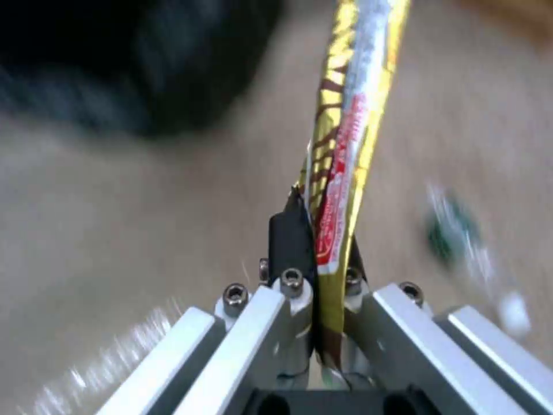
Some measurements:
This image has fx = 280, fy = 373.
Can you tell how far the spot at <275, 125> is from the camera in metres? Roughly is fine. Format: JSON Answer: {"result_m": 0.66}
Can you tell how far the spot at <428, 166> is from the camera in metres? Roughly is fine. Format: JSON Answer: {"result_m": 0.59}
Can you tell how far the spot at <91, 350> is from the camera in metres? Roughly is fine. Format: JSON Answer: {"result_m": 0.40}
